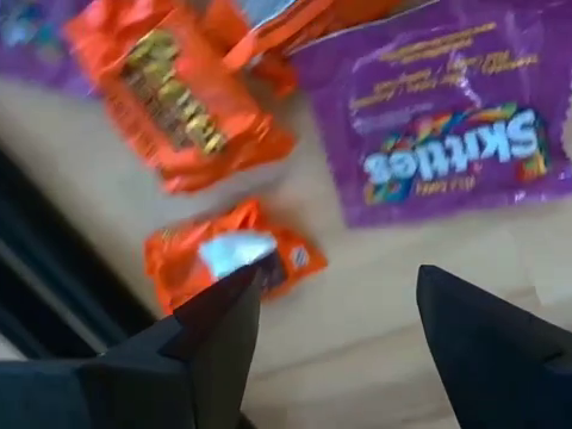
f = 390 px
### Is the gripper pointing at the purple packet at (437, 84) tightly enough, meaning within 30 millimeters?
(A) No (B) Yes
(A)

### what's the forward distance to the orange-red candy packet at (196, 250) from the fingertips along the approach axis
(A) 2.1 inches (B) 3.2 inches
(A)

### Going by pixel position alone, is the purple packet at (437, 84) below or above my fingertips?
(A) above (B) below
(A)

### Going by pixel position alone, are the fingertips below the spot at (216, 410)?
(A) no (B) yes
(A)

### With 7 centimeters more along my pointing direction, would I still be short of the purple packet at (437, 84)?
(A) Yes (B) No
(B)

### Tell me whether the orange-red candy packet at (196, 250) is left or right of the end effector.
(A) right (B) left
(B)

